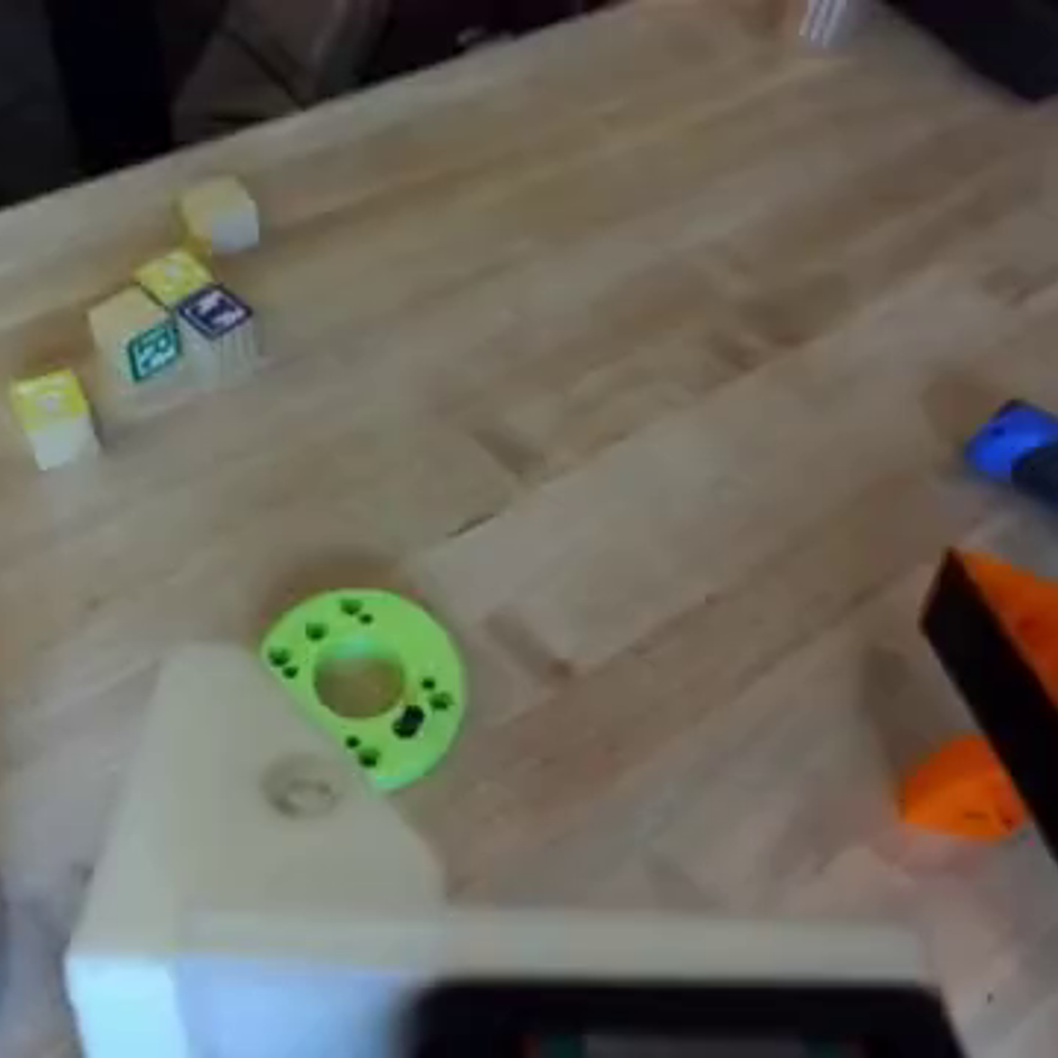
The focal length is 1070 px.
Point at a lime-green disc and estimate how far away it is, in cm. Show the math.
Pixel: (351, 630)
Endpoints: (303, 600), (448, 745)
Size in the image = sqrt((448 - 303)**2 + (745 - 600)**2) = 205 px
Physical size ~ 9.0 cm
Depth = focal length * physical size / size in the image = 1070 * 9.0 / 205 = 47.0 cm
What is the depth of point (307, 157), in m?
0.673
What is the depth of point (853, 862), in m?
0.443
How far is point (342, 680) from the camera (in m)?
0.467
